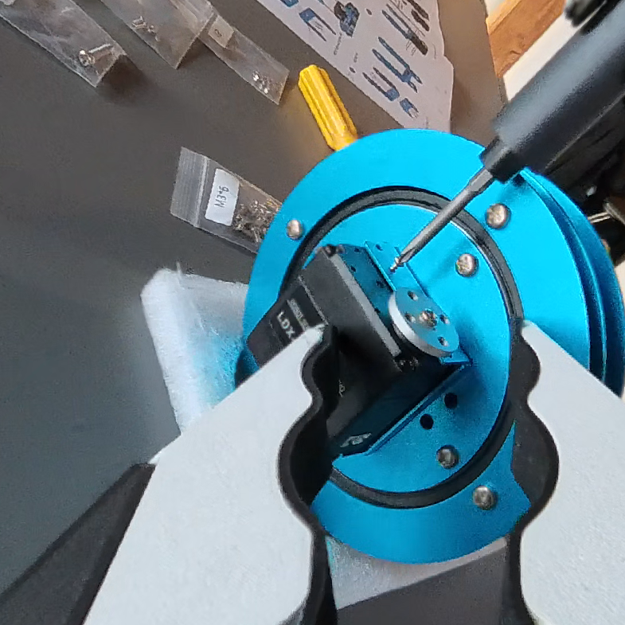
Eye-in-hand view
more distant of the spot at pixel x=199, y=371 / the spot at pixel x=108, y=52: The spot at pixel x=108, y=52
the spot at pixel x=349, y=272 depth from viewpoint: 15.2 centimetres
nearer item, the spot at pixel x=362, y=513 vs the spot at pixel x=215, y=129: The spot at pixel x=362, y=513
line length the spot at pixel x=343, y=131 to the spot at pixel x=215, y=129: 8.3 centimetres
